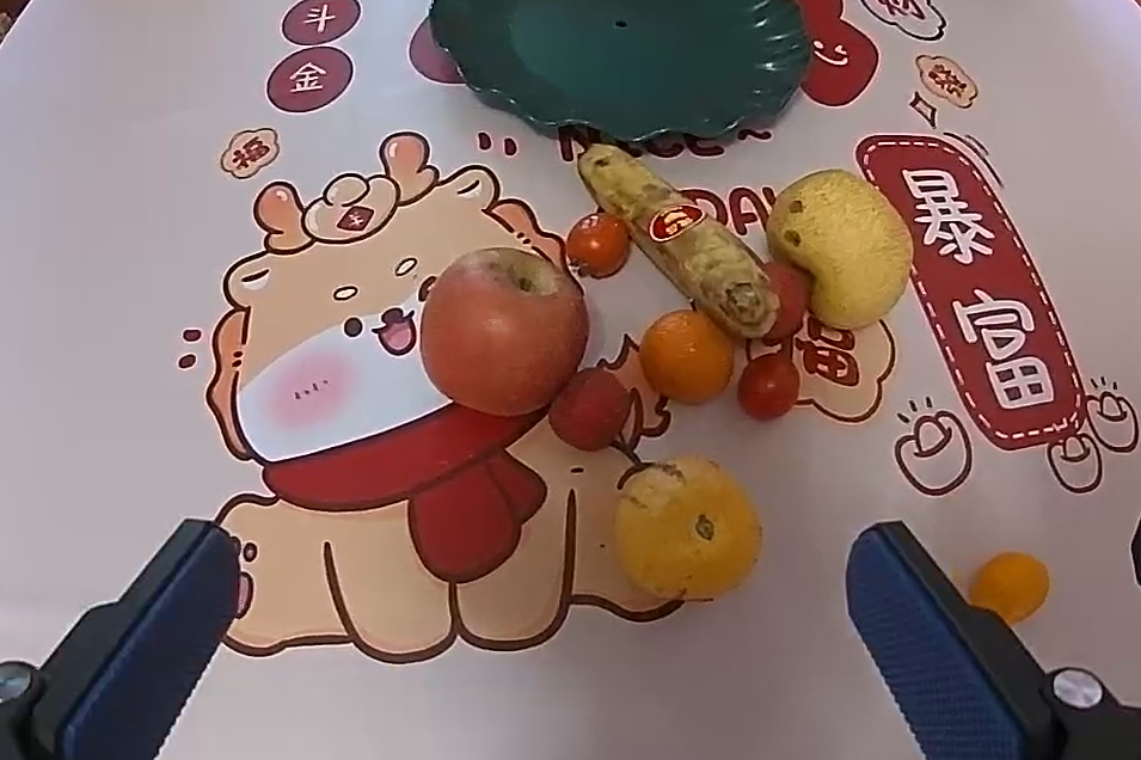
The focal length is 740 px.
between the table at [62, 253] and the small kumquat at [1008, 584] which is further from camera The table is farther.
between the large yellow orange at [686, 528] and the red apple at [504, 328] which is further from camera The red apple is farther.
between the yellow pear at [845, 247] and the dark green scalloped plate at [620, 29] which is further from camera The dark green scalloped plate is farther.
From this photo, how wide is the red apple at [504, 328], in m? About 0.064 m, judging by the image.
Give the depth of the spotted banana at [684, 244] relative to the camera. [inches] It's 12.3 in away.
